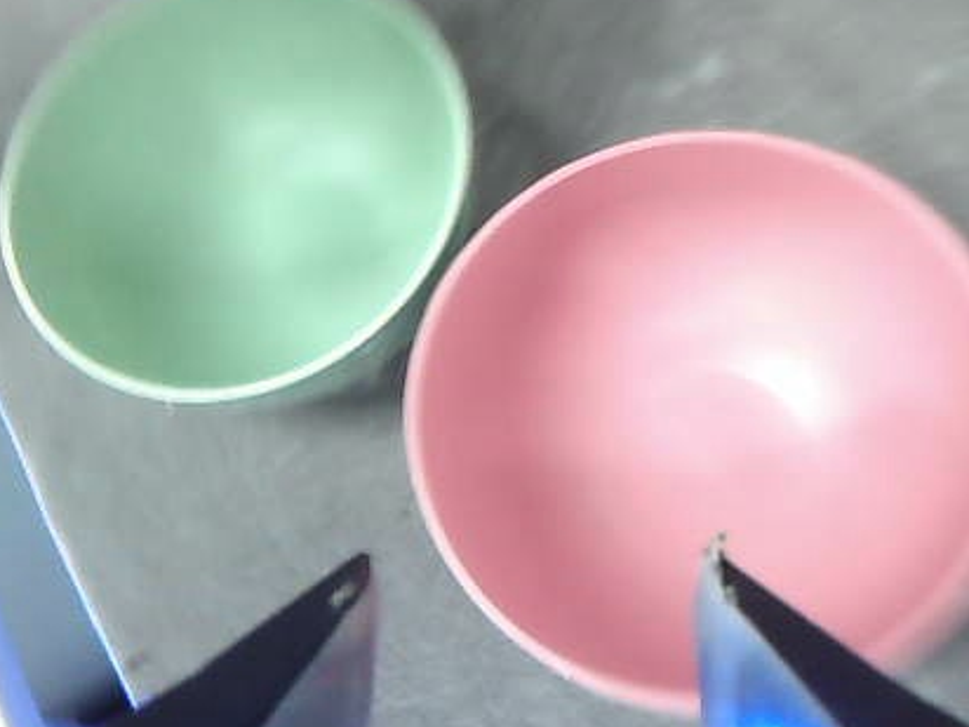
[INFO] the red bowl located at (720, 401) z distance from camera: 34cm.
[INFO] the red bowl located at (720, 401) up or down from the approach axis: Down.
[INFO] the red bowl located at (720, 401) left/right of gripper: Right.
